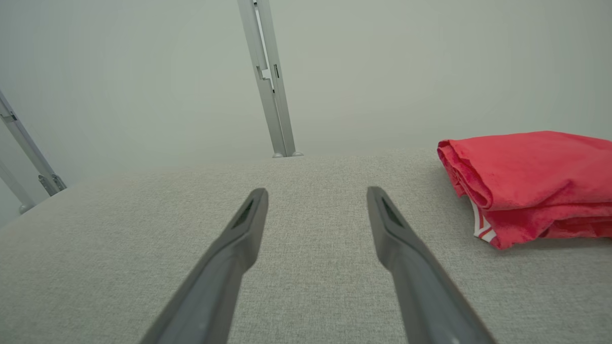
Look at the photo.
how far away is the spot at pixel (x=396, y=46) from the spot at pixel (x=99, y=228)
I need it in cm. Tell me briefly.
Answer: Approximately 70.6 cm.
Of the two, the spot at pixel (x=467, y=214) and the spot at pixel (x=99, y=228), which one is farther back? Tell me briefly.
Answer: I think the spot at pixel (x=99, y=228).
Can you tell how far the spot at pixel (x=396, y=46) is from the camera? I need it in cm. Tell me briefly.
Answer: The spot at pixel (x=396, y=46) sits about 61.9 cm away.
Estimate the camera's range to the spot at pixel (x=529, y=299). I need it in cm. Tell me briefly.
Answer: The camera is 18.2 cm from the spot at pixel (x=529, y=299).
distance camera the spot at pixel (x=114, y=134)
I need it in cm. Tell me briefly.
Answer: The camera is 87.6 cm from the spot at pixel (x=114, y=134).
